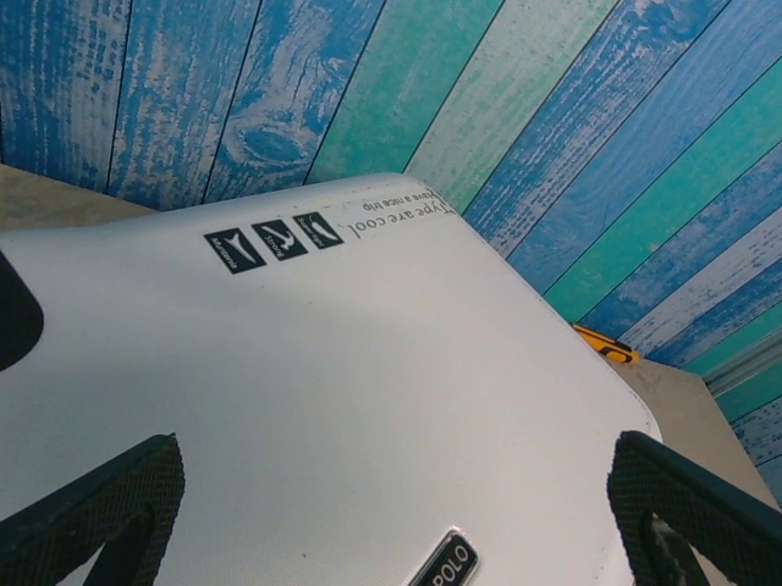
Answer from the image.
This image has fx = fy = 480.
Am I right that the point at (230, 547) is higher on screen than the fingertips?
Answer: no
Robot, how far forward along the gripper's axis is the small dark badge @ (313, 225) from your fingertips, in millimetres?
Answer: 194 millimetres
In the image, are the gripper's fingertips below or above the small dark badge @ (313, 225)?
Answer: below
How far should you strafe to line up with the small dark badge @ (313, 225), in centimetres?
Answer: left 4.8 centimetres
